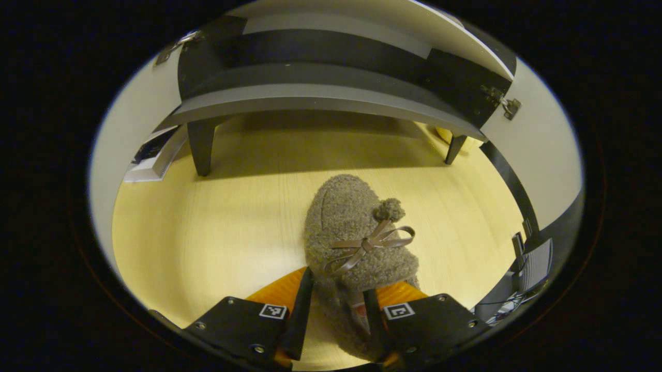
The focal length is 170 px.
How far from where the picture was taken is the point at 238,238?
5.73 inches

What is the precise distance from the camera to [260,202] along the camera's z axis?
0.581 feet

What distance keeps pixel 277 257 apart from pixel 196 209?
0.411 feet

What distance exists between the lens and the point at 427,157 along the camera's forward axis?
282 millimetres

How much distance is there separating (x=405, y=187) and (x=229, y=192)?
9.40 inches

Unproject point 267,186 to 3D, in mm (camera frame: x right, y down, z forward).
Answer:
(-79, -2, 191)

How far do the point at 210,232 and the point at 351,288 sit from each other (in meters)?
0.16

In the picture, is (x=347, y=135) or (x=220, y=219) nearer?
(x=220, y=219)

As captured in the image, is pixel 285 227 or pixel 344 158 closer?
pixel 285 227

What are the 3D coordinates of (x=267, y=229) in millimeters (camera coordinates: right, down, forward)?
(-68, 49, 158)

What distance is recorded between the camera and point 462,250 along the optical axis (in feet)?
0.54

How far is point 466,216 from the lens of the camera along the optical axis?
201 millimetres

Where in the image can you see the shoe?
[356,243]

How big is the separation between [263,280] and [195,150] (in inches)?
7.22

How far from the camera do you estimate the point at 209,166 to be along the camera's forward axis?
0.18m

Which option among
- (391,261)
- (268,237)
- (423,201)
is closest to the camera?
(391,261)

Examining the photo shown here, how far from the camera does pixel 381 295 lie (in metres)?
0.08

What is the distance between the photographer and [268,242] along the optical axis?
0.15 metres
